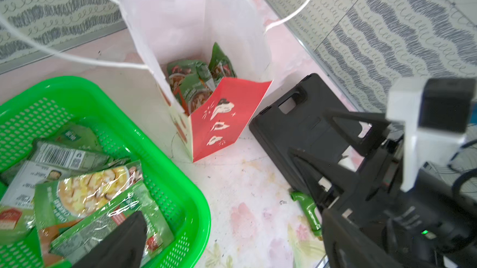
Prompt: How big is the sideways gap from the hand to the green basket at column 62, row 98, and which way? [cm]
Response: For the green basket at column 62, row 98: 31.8 cm left.

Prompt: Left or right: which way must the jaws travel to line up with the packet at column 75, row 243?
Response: I'm going with left.

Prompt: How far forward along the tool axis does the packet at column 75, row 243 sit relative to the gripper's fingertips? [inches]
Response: 4.4 in from the fingertips.

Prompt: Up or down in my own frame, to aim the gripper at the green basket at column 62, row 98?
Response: The gripper should go down.

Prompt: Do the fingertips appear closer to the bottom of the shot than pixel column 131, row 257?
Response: No.

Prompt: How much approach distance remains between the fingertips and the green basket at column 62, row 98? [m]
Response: Close to 0.254 m.

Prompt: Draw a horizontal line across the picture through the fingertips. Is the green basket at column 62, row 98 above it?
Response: Yes.

